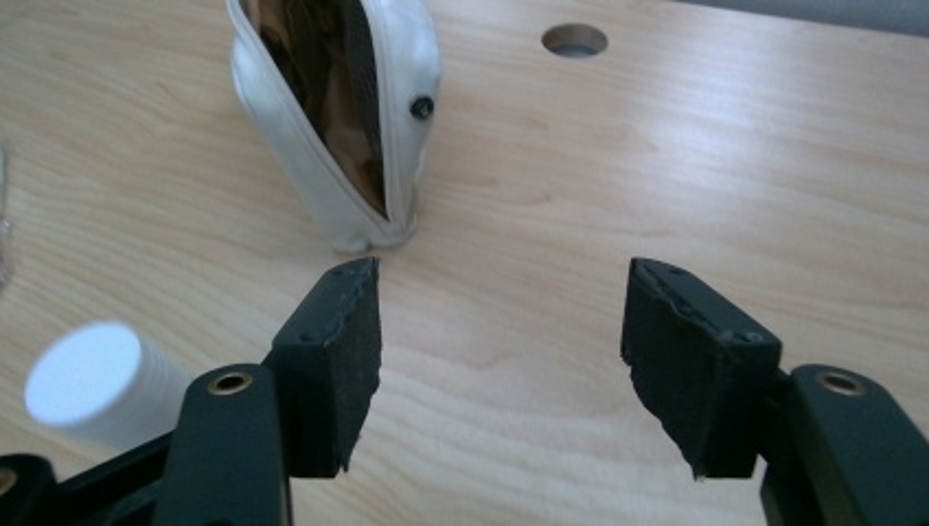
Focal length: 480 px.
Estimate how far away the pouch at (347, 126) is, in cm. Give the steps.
Real span: about 6.8 cm
Edges: (257, 126), (430, 126)
Apparent span = 430 - 257 = 173 px
Distance from the camera = focal length * real span / apparent span = 480 * 6.8 / 173 = 18.9 cm
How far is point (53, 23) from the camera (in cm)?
41.5
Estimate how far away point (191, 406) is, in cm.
6.3
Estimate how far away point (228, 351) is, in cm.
21.9
